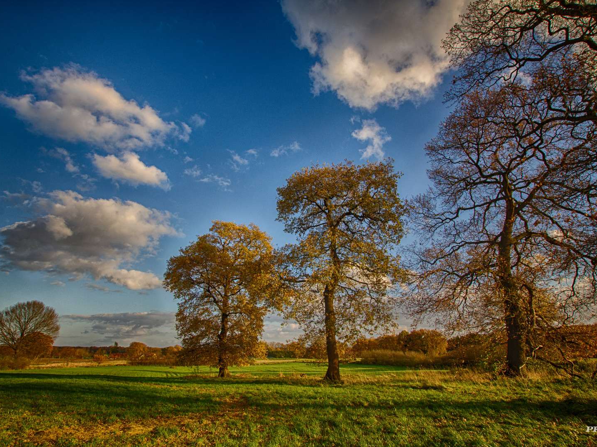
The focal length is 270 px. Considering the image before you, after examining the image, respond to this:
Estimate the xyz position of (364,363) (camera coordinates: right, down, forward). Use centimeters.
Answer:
(1138, 2435, 4636)

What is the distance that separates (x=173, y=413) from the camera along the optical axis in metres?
9.11

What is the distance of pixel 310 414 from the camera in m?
8.46

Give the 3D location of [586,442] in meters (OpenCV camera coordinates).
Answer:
(6.16, 4.70, 5.83)

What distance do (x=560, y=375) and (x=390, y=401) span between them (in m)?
8.69

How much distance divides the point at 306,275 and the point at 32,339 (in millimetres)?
59865

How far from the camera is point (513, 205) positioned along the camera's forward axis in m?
13.7

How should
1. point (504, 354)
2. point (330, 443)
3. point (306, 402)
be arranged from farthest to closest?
1. point (504, 354)
2. point (306, 402)
3. point (330, 443)

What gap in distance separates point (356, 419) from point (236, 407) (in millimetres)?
4593

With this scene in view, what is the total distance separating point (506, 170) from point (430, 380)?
11.4m

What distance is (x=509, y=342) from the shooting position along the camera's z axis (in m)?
12.6

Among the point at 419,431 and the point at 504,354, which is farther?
the point at 504,354

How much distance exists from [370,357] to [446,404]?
4087 cm

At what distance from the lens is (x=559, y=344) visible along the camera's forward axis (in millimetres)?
11688

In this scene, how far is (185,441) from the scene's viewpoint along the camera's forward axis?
6.75 meters

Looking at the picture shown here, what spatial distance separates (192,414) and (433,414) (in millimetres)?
7726

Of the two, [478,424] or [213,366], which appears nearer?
[478,424]

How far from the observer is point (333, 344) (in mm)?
16278

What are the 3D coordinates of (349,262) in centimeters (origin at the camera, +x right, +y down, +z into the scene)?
(292, 227, 1538)

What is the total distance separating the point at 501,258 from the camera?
436 inches

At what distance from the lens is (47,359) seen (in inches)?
2017

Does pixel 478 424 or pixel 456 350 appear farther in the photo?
pixel 456 350

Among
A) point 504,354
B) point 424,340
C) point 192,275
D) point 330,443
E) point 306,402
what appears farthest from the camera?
point 424,340
